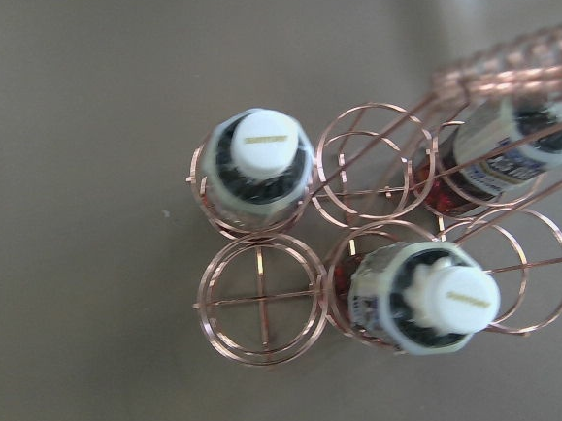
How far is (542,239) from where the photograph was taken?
0.44 metres

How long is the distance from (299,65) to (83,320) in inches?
12.46

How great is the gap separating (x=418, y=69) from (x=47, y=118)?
0.37 metres

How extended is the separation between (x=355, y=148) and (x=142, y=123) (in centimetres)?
20.9

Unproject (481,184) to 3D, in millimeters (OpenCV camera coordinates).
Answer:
(144, -18, 323)

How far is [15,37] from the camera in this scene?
447 mm

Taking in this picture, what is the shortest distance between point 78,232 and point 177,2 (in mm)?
251

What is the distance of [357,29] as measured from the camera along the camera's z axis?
0.47 meters

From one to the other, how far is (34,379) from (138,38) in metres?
0.33

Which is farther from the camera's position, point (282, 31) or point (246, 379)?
point (282, 31)

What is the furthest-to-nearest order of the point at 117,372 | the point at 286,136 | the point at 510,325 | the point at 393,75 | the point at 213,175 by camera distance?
the point at 393,75 > the point at 510,325 > the point at 117,372 > the point at 213,175 > the point at 286,136

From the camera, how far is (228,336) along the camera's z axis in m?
0.40

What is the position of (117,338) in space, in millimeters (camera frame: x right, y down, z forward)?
(-143, 112, 397)

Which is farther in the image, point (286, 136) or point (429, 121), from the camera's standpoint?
point (429, 121)

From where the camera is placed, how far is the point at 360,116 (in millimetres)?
447

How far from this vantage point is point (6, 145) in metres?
0.42

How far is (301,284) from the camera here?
1.360 ft

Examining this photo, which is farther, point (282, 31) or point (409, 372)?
point (282, 31)

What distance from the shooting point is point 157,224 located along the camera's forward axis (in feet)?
1.37

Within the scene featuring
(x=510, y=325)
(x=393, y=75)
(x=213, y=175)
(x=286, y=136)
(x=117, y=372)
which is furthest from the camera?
(x=393, y=75)

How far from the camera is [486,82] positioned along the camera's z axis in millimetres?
178

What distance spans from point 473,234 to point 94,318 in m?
0.36

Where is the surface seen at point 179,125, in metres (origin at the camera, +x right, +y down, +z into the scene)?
(-0.099, -0.082, 0.439)
